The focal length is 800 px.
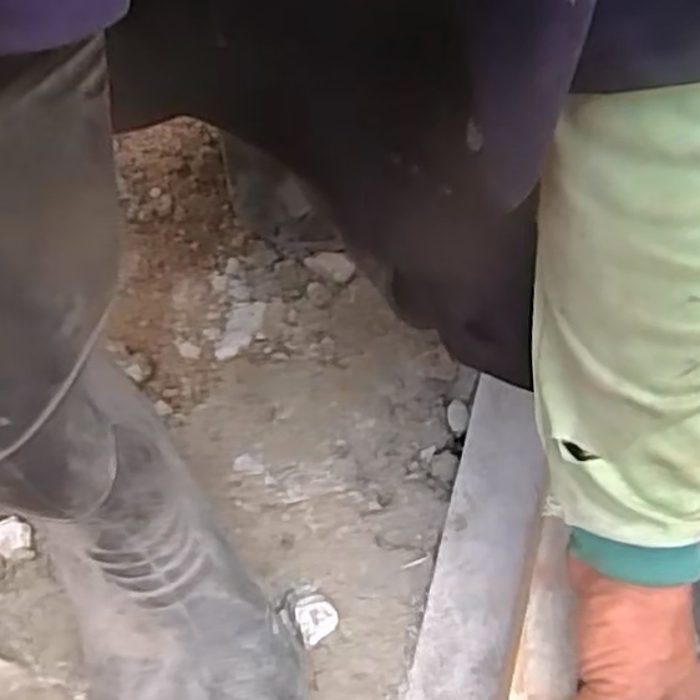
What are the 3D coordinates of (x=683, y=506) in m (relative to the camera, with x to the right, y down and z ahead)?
(0.148, 0.070, 0.344)

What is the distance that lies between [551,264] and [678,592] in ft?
0.54

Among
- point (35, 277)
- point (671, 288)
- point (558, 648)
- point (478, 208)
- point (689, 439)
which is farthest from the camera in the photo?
point (558, 648)

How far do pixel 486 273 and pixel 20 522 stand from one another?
0.35 m

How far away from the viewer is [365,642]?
48.7cm

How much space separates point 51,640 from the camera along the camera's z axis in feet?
1.59

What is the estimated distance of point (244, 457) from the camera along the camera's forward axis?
0.56 meters

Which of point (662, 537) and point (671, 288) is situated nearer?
point (671, 288)

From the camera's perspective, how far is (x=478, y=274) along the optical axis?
0.40 m

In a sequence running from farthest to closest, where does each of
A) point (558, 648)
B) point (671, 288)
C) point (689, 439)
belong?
1. point (558, 648)
2. point (689, 439)
3. point (671, 288)

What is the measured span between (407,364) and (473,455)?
0.325 feet

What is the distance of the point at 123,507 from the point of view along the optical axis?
1.183 ft

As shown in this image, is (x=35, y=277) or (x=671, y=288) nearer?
(x=35, y=277)

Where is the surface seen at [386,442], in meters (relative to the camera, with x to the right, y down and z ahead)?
(0.029, 0.070, 0.589)

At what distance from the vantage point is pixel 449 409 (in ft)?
2.00

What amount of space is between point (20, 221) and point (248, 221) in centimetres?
45.7

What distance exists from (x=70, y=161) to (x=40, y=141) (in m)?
0.02

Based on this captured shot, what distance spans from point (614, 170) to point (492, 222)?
0.09 metres

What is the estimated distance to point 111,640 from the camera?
442mm

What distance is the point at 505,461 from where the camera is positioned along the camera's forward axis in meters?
0.55

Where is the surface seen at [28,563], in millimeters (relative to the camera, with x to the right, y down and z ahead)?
(-205, 138, 518)

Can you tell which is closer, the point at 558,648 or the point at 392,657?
the point at 558,648

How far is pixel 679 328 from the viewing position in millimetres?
309
